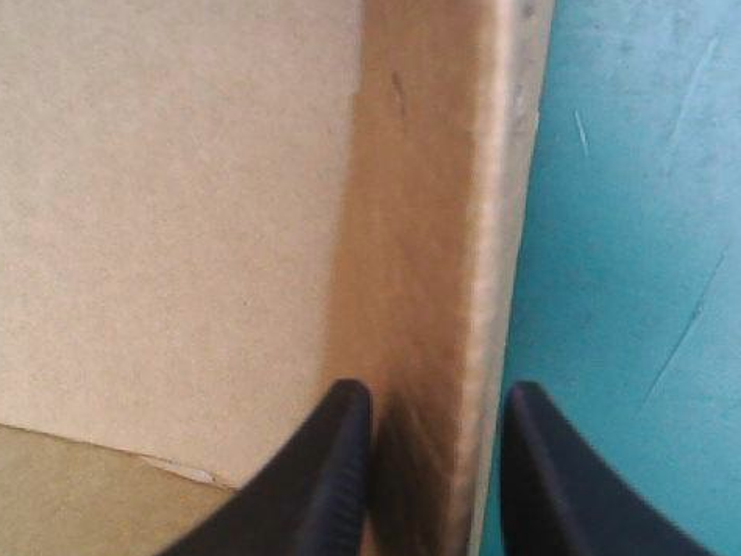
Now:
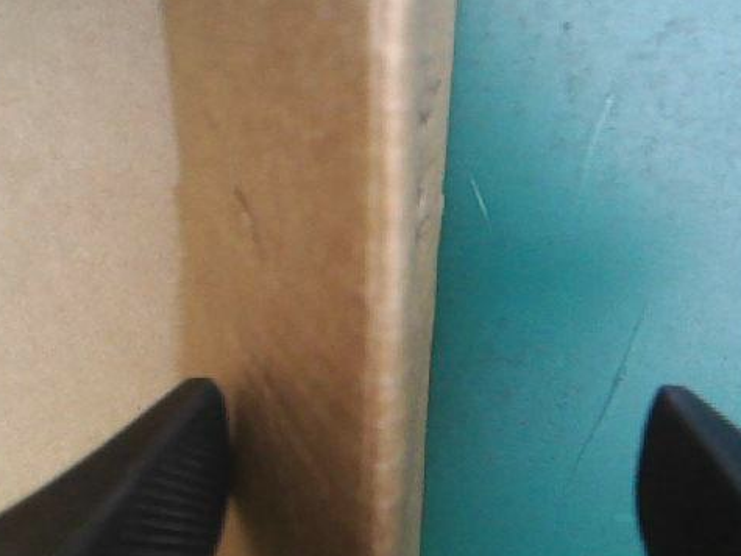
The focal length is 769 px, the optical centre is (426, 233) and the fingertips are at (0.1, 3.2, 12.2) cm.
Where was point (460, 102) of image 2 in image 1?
[573, 37]
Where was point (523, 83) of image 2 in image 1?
[633, 22]
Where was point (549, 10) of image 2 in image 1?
out of view
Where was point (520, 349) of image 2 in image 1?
[604, 276]
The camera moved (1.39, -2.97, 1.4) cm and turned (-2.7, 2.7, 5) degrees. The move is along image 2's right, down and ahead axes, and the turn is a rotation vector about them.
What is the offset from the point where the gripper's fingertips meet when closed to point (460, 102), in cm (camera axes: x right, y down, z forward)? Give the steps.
In image 1: (573, 37)
Lens distortion: small
Without the rotation = (573, 37) rotated by (2.7, -2.7, -5) degrees = (518, -11)
Shift in y = -11 − 102 = -113 px
Pixels from centre = -11 − 233 = -244 px
Depth = (focal length × move down − pixels from centre × move ahead) / shift = (769 × (-2.97) − (-244) × 1.4) / (-113) = (-2283.93 − (-341.6)) / (-113) = -1942.33 / (-113) = 17.2 cm
Right of the camera = (x − centre x) × depth / focal length = (460 − 426) × 17.2 / 769 = 0.8 cm
Down from the camera = (y − centre y) × depth / focal length = (102 − 233) × 17.2 / 769 = -2.9 cm
From the fingertips = (right, down, depth) − fingertips = (0.8, -2.9, 17.2) − (0.1, 3.2, 12.2) = (0.7, -6.1, 5.0) cm
Would the fingertips close on that exact spot? no
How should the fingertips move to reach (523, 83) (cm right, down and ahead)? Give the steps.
In image 1: (633, 22)
Lens distortion: small
Without the rotation = (633, 22) rotated by (2.7, -2.7, -5) degrees = (577, -31)
Shift in y = -31 − 83 = -114 px
Pixels from centre = -31 − 233 = -264 px
Depth = (focal length × move down − pixels from centre × move ahead) / shift = (769 × (-2.97) − (-264) × 1.4) / (-114) = (-2283.93 − (-369.6)) / (-114) = -1914.33 / (-114) = 16.8 cm
Right of the camera = (x − centre x) × depth / focal length = (523 − 426) × 16.8 / 769 = 2.1 cm
Down from the camera = (y − centre y) × depth / focal length = (83 − 233) × 16.8 / 769 = -3.3 cm
From the fingertips = (right, down, depth) − fingertips = (2.1, -3.3, 16.8) − (0.1, 3.2, 12.2) = (2.0, -6.5, 4.6) cm
Would the fingertips close on that exact spot? no
